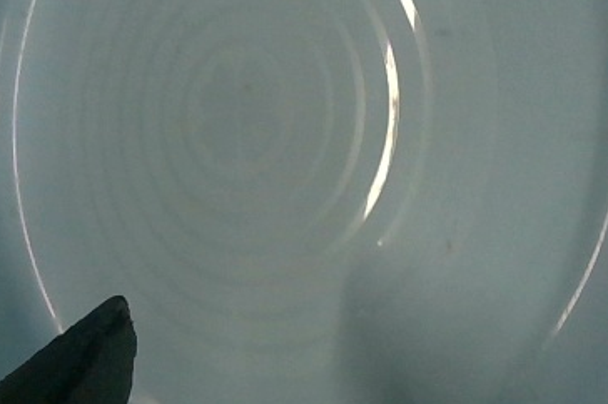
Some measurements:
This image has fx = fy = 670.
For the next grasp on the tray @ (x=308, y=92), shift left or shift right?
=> Left, as far as I can tell.
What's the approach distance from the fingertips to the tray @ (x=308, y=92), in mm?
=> Around 45 millimetres forward.
